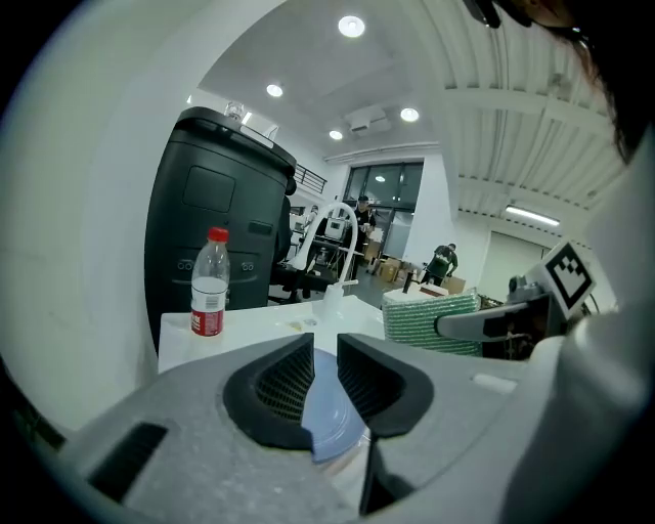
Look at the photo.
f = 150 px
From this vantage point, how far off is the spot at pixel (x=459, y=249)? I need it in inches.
Roughly 147.0 inches
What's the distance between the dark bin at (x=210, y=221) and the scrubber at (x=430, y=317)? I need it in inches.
Roughly 23.5 inches
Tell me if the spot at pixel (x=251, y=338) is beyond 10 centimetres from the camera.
Yes
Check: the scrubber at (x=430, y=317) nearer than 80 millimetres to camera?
No
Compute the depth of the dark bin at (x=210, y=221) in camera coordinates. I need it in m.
Roughly 0.423 metres
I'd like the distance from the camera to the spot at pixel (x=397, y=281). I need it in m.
Roughly 4.330 metres
